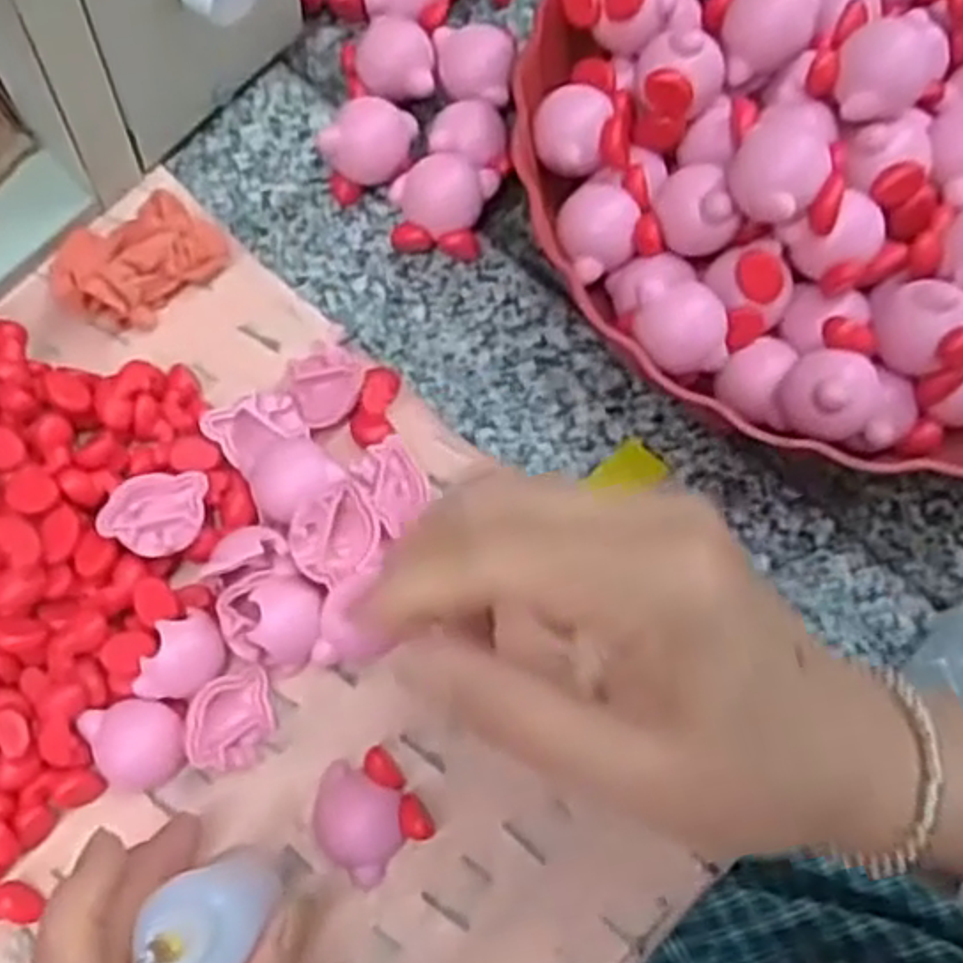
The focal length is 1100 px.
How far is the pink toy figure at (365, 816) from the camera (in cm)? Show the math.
Edge pixels: (328, 767), (391, 864)
True span ≈ 3.6 cm
Span in pixels = sqrt((391 - 328)^2 + (864 - 767)^2) = 116 px
Distance = focal length * true span / span in pixels = 1100 * 3.6 / 116 = 34.1 cm
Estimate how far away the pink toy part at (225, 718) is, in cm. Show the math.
Edge pixels: (234, 663), (233, 770)
True span ≈ 3.4 cm
Span in pixels = sqrt((234 - 233)^2 + (770 - 663)^2) = 107 px
Distance = focal length * true span / span in pixels = 1100 * 3.4 / 107 = 35.0 cm
